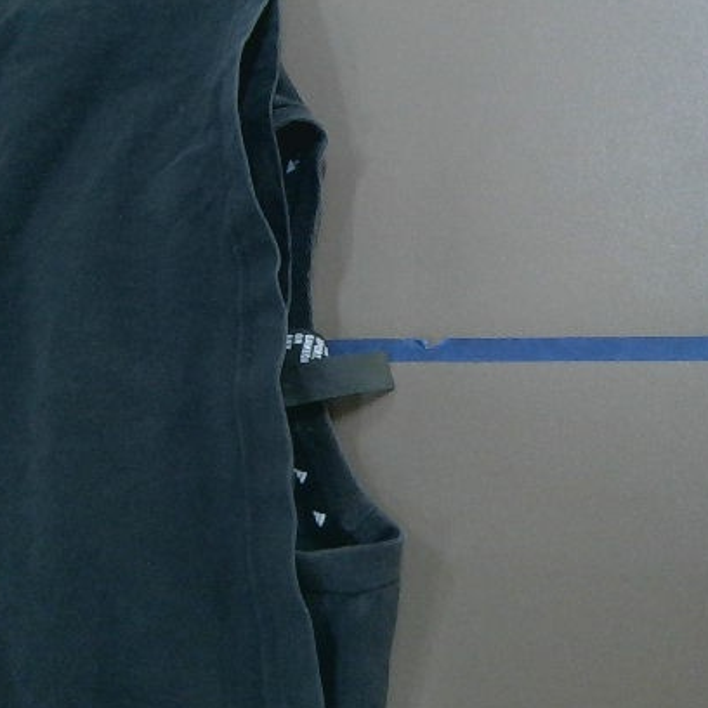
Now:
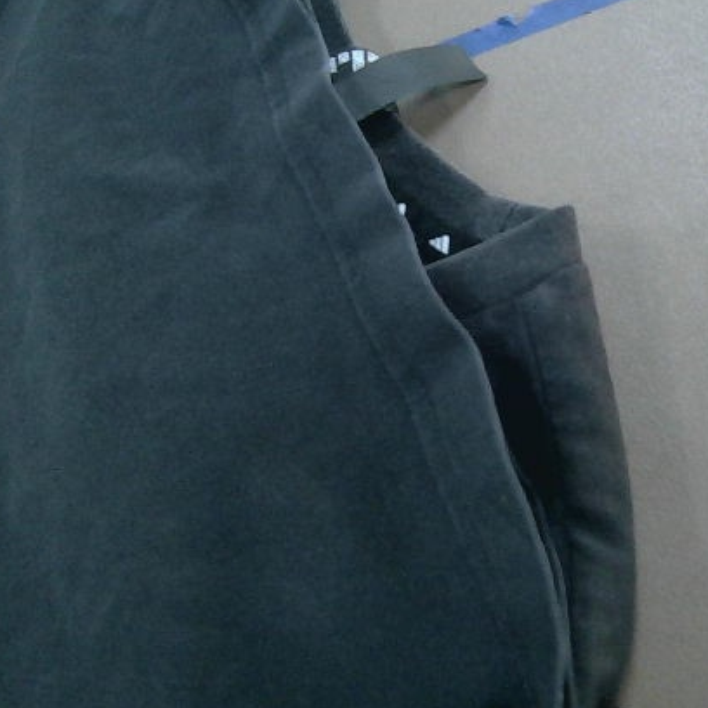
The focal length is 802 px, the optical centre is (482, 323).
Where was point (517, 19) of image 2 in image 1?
[429, 345]
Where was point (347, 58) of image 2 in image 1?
[301, 340]
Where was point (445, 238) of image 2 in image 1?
[322, 515]
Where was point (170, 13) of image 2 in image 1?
[188, 229]
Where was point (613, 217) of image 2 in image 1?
[432, 540]
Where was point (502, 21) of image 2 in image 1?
[418, 342]
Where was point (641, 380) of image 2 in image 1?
[407, 665]
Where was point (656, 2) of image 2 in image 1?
[521, 378]
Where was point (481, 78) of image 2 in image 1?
[390, 388]
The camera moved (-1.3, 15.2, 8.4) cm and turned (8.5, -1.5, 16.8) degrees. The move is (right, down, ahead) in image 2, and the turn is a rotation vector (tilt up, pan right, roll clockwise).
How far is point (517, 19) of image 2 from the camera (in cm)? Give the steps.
Same point in image 1: (429, 345)
Lens distortion: small
With the camera's turn undone = (429, 345) rotated by (-8.5, 1.5, -16.8) degrees = (475, 475)
Disparity in y = 475 − 19 = 456 px
Pixels from centre = 475 − 323 = 152 px
Depth = (focal length × move down − pixels from centre × move ahead) / disparity = (802 × 15.2 − 152 × 8.4) / 456 = (12190.4 − 1276.8) / 456 = 10913.6 / 456 = 23.9 cm
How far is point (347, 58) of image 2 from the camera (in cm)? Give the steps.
Same point in image 1: (301, 340)
Lens distortion: small
With the camera's turn undone = (301, 340) rotated by (-8.5, 1.5, -16.8) degrees = (350, 508)
Disparity in y = 508 − 58 = 450 px
Pixels from centre = 508 − 323 = 185 px
Depth = (focal length × move down − pixels from centre × move ahead) / disparity = (802 × 15.2 − 185 × 8.4) / 450 = (12190.4 − 1554) / 450 = 10636.4 / 450 = 23.6 cm
